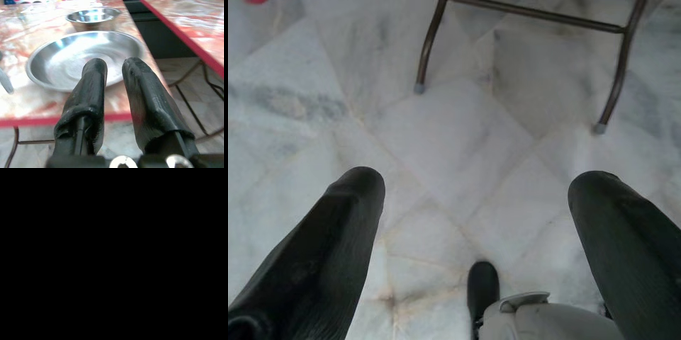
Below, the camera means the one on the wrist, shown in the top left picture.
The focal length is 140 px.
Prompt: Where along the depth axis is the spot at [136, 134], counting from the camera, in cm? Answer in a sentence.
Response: Measured from the camera, the spot at [136, 134] is 8.3 centimetres away.

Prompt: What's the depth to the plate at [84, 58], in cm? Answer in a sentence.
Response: The plate at [84, 58] has a depth from the camera of 27.5 centimetres.

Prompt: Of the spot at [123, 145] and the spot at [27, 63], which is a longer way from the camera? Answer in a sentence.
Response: In this photo, of the spot at [123, 145] and the spot at [27, 63], the more distant one is the spot at [123, 145].

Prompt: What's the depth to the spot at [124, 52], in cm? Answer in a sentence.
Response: The range from the camera to the spot at [124, 52] is 27.7 centimetres.

